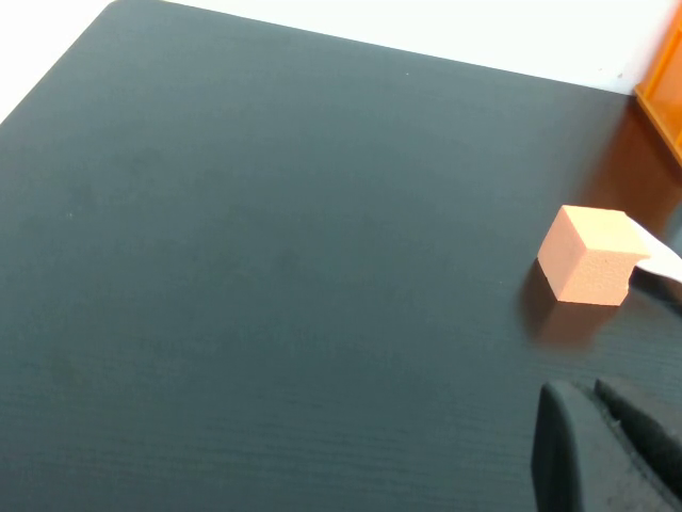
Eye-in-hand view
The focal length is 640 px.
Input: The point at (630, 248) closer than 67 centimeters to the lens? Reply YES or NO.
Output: YES.
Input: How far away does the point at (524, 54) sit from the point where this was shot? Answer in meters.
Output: Estimated at 0.564 meters.
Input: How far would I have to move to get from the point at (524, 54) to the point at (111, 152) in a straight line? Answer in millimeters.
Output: About 370 millimeters.
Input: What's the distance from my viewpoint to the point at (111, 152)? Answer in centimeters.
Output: Depth: 36.8 centimeters.
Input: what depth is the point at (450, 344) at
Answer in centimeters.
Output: The depth is 30.1 centimeters.
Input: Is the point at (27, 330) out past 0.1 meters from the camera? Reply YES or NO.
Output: YES.
